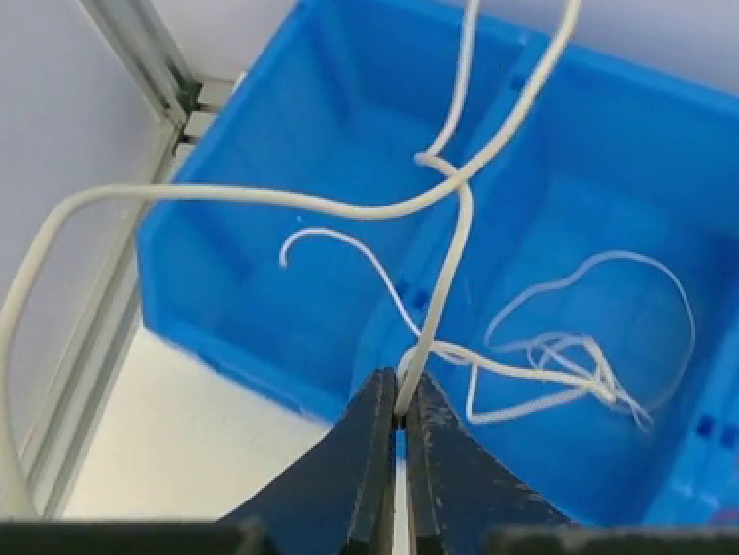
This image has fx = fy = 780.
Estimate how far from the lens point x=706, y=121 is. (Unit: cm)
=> Roughly 40.8 cm.
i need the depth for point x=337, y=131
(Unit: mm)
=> Roughly 554 mm.
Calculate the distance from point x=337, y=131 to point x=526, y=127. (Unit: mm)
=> Roughly 175 mm.
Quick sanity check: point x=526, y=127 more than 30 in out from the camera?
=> No.
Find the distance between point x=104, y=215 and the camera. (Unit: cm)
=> Roughly 58.8 cm.
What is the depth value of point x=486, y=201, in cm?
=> Roughly 40.2 cm.
